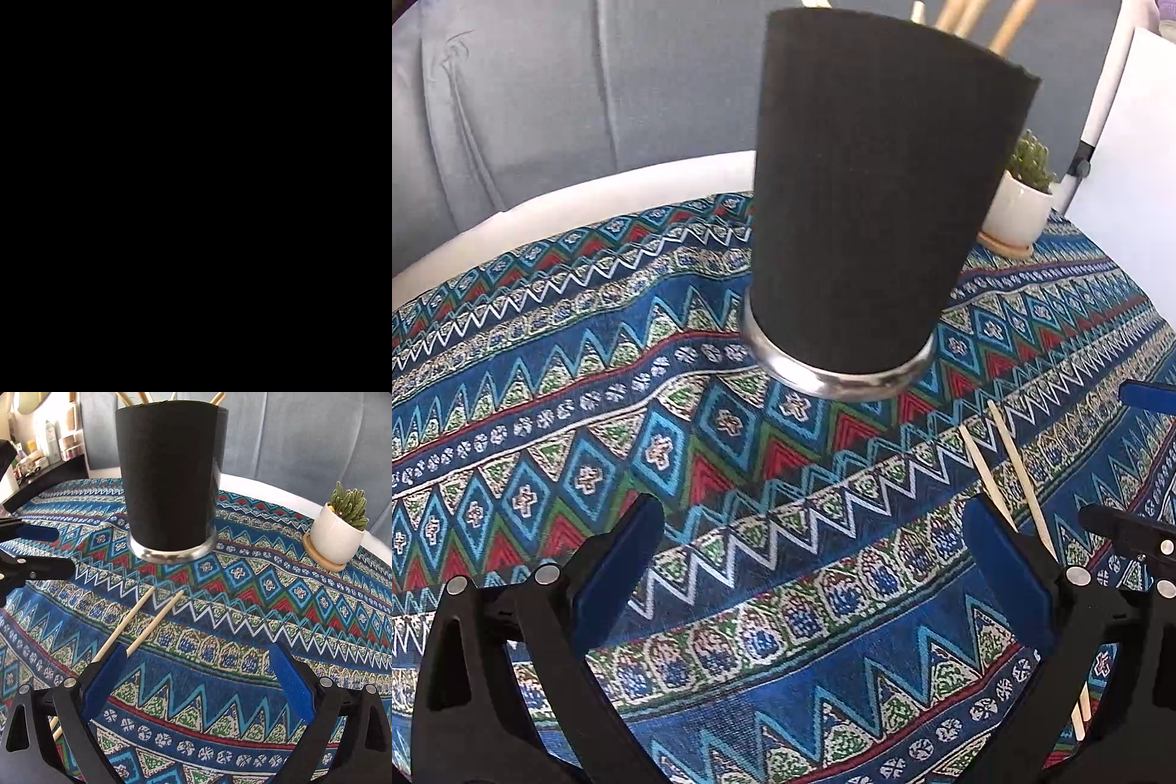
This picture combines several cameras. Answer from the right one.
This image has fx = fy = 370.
The depth at point <679, 404> is 171 mm.
Going straight from the black holder cup at <859, 217> to point <944, 262> covers 42 mm.
The difference in camera distance, point <891, 392> minus the black holder cup at <859, 217>, is 73 mm.
The distance from the camera to point <810, 321> is 162 mm.
Point <507, 474> has a depth from the camera of 147 mm.
In this image, the depth of point <860, 593> is roughly 133 mm.
In this image, the depth of point <944, 262> is roughly 131 mm.
